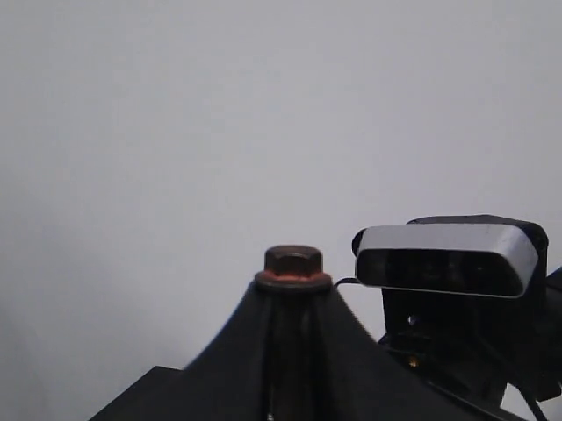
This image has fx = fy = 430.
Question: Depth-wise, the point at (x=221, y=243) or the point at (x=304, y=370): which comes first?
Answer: The point at (x=304, y=370) is closer.

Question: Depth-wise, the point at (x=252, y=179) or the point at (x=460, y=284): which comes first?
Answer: The point at (x=460, y=284) is closer.

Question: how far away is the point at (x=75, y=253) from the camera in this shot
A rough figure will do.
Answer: About 63 centimetres.

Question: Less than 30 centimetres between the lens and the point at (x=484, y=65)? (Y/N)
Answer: N.

